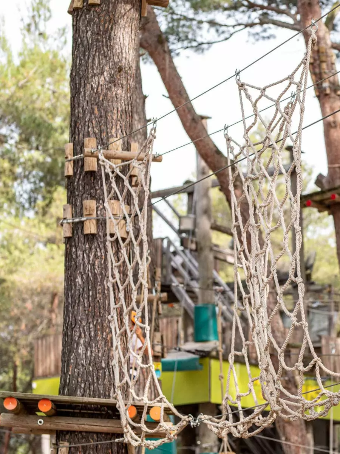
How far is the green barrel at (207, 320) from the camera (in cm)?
1407.8
